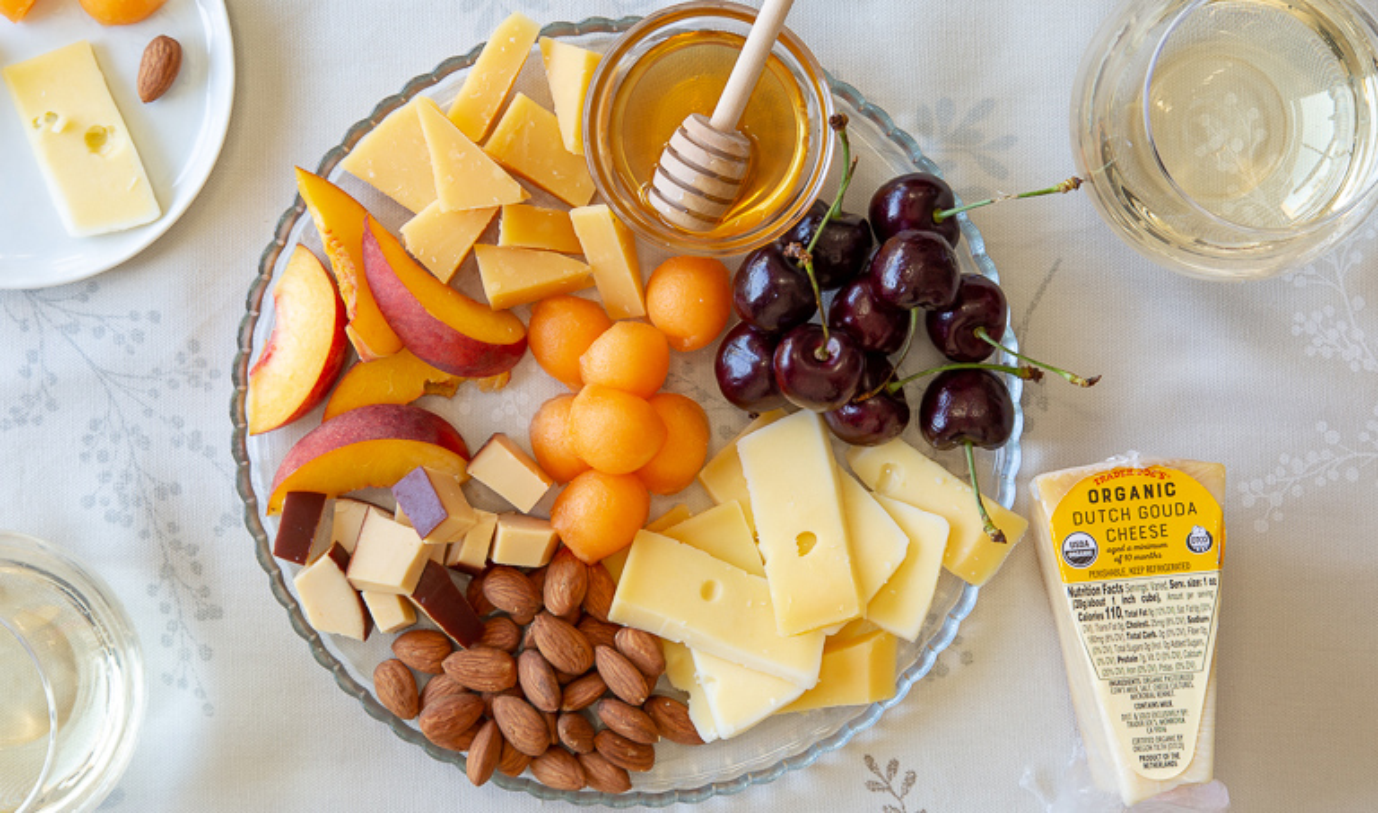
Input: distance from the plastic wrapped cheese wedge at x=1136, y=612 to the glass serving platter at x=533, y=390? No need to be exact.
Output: approx. 22 cm
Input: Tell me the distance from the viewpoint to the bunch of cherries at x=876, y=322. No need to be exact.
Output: approx. 41 cm
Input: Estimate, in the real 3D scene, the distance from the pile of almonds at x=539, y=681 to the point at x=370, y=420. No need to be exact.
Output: approx. 10 cm
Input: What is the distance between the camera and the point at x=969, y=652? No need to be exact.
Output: approx. 45 cm
